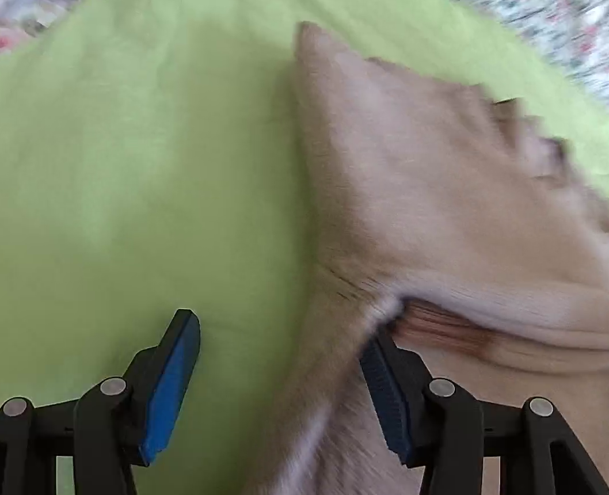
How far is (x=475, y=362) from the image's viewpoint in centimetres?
14.7

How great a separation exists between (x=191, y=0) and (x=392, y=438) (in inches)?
11.88

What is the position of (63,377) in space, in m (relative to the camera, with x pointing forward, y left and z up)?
(0.099, 0.085, -0.049)

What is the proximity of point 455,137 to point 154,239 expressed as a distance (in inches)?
7.72

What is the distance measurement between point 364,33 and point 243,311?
0.26m

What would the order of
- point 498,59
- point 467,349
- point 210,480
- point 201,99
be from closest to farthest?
point 210,480 < point 467,349 < point 201,99 < point 498,59

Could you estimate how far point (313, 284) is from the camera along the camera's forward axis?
0.503ft

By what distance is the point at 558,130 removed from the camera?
0.33m

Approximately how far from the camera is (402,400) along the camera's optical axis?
3.09 inches

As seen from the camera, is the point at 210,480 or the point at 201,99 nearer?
the point at 210,480

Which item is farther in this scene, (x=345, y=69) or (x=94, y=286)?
(x=345, y=69)

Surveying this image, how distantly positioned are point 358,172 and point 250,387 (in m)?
0.10

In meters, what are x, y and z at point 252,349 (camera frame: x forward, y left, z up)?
(0.132, 0.020, -0.039)

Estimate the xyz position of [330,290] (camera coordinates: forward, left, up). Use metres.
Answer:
(0.132, -0.010, -0.016)

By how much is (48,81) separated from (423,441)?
24.5 cm

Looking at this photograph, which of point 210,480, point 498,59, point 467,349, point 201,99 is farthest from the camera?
point 498,59

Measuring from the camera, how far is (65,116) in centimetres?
14.9

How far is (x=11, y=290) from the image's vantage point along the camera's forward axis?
4.10 inches

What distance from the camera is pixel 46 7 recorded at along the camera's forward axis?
183 millimetres

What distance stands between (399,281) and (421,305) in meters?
0.02

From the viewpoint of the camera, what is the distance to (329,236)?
0.15m

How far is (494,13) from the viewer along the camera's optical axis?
0.35m

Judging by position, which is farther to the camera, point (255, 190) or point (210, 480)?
point (255, 190)
